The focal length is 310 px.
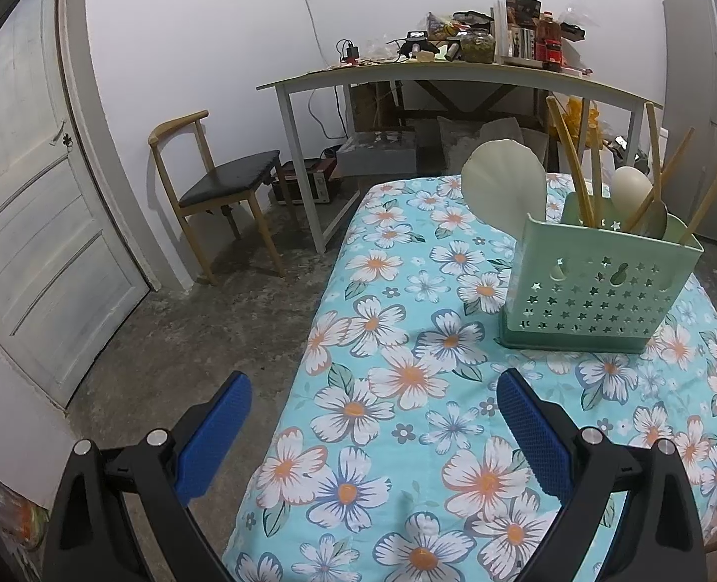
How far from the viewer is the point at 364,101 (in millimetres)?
1403

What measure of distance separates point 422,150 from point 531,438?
131.9 cm

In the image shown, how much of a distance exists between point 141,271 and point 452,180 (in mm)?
1435

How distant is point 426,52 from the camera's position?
2.060ft

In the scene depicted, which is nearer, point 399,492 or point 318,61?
point 399,492

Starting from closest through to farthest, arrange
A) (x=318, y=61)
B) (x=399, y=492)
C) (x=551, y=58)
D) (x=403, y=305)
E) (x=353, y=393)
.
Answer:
(x=399, y=492) < (x=353, y=393) < (x=403, y=305) < (x=551, y=58) < (x=318, y=61)

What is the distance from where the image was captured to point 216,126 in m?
1.201

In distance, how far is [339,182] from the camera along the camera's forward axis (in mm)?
1712

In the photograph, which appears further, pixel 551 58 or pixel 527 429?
pixel 551 58

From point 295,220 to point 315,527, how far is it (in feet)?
4.821

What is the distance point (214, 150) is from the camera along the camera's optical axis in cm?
123.5

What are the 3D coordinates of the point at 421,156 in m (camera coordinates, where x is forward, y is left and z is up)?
(1.172, -0.256, 0.559)

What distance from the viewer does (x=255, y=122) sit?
4.705ft

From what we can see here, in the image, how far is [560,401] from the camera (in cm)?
21.5

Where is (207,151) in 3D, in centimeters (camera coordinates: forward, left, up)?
(117.5, 69.9, 63.3)

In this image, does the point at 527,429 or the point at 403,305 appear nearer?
the point at 527,429

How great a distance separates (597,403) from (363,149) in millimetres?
1076

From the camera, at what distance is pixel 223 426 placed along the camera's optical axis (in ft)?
0.275

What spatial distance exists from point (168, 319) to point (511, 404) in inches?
53.81

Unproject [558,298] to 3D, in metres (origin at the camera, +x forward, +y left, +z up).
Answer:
(0.222, -0.171, -0.007)

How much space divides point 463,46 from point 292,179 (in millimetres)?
1104

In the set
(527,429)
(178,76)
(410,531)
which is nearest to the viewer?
(527,429)

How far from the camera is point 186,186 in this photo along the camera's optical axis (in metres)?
1.132
